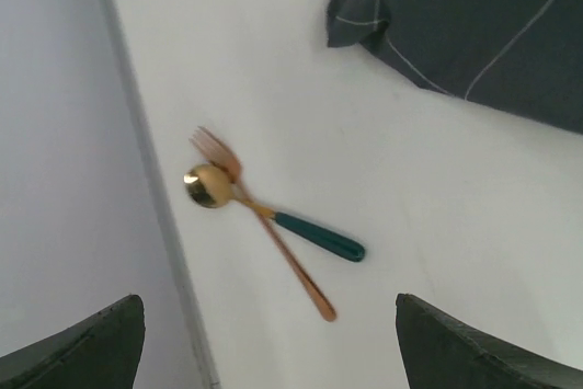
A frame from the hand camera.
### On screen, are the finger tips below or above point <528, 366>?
In the image, the finger tips are above point <528, 366>.

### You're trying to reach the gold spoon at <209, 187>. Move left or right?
I'd say left.

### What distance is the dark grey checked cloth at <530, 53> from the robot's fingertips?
The gap is 8.8 inches.

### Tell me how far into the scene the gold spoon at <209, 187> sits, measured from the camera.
15.1 inches or so.

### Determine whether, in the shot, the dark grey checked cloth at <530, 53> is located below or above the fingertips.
The dark grey checked cloth at <530, 53> appears above the fingertips in the shot.

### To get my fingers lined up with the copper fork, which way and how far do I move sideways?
2.4 inches left, approximately.

